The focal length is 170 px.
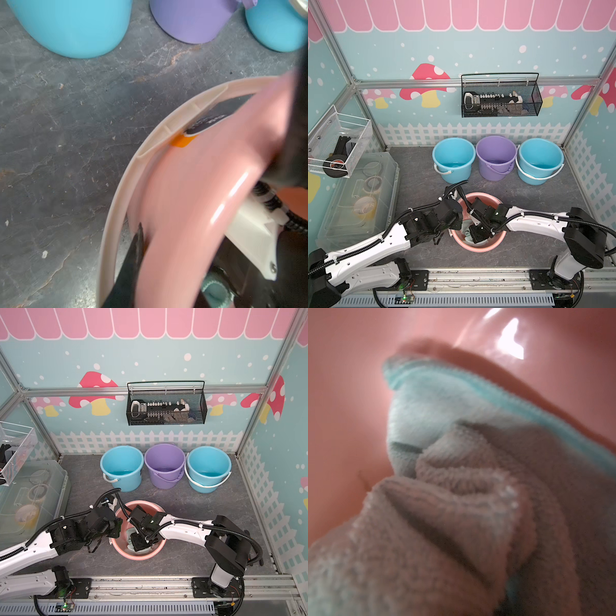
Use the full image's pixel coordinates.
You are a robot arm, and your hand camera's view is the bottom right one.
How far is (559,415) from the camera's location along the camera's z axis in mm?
87

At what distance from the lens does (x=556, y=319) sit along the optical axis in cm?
8.5

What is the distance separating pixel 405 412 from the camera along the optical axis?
0.08 metres

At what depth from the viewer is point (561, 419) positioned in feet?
0.29

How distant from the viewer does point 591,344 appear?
87 millimetres

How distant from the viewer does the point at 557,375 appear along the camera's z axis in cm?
8.7

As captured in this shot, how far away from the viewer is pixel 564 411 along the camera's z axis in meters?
0.09

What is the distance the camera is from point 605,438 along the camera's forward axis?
0.291 ft
